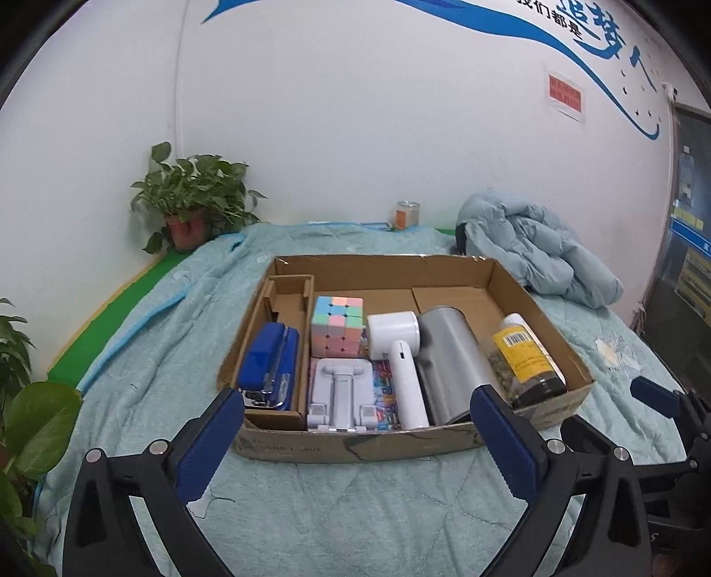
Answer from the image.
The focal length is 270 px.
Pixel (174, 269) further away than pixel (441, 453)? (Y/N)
Y
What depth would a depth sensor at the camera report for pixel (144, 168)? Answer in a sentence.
The range from the camera to pixel (144, 168) is 61.0 centimeters.
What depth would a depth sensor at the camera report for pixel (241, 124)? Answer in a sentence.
The camera sees pixel (241, 124) at a depth of 75.0 centimeters.
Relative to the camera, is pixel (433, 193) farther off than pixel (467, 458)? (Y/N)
Y
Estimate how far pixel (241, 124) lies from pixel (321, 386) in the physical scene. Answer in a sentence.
Measured in 3D, the distance from pixel (321, 386) to pixel (241, 124) is 94.9 centimeters.
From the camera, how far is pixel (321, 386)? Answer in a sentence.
Pixel (321, 386) is at a depth of 28.1 centimeters.
